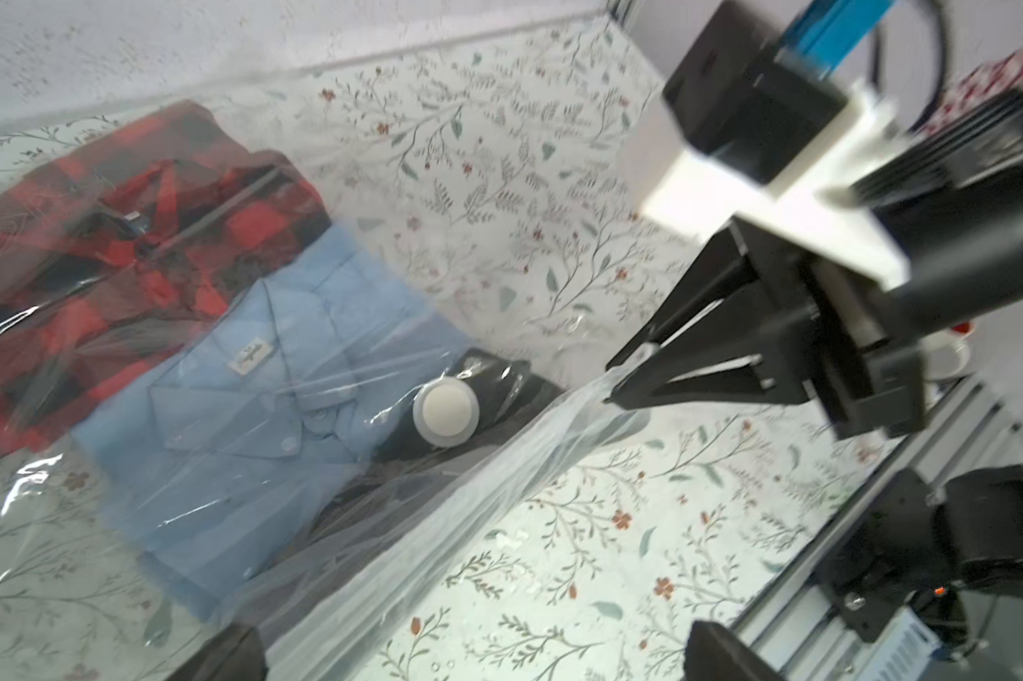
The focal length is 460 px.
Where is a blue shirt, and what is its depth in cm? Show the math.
Location: (233, 439)
Edge pixels: (207, 335), (339, 491)
Apparent size = sqrt((339 - 207)^2 + (491 - 335)^2) = 204 px
Real size ≈ 16.4 cm
Depth = focal length * real size / apparent size = 460 * 16.4 / 204 = 37.0 cm
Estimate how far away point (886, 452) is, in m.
0.515
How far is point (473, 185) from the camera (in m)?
0.525
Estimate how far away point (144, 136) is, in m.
0.432
